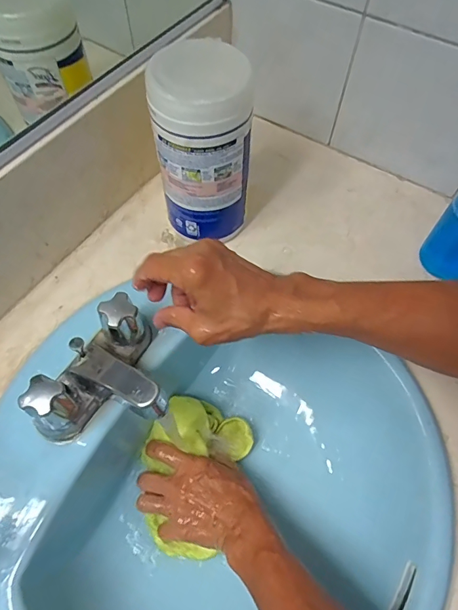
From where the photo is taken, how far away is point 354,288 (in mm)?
332

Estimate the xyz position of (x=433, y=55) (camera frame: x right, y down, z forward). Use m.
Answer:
(0.237, -0.290, 0.478)

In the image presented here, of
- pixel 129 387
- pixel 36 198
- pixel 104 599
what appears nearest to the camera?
pixel 129 387

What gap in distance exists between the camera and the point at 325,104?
60.0 cm

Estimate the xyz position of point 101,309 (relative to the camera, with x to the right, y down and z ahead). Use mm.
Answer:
(-124, 4, 401)

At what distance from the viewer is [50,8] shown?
467 mm

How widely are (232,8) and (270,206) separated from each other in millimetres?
275

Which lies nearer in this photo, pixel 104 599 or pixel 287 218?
pixel 104 599

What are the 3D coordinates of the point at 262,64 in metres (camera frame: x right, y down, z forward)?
(0.048, -0.351, 0.601)

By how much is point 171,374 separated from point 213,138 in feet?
1.008

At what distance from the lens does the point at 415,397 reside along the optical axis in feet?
1.449

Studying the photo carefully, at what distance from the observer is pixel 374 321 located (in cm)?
31.9

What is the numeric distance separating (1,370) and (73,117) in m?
0.293

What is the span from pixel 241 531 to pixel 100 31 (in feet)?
2.665

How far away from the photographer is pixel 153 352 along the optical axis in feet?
1.504

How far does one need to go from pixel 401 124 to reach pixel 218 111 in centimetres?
31.8

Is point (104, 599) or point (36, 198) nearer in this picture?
point (104, 599)

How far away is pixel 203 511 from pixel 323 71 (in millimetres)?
574

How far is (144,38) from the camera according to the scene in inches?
26.97

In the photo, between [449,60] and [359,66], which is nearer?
[449,60]

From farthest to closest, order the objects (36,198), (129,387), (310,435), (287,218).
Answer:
(287,218) → (310,435) → (36,198) → (129,387)

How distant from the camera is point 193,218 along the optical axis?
50.7cm

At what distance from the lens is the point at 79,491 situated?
472mm
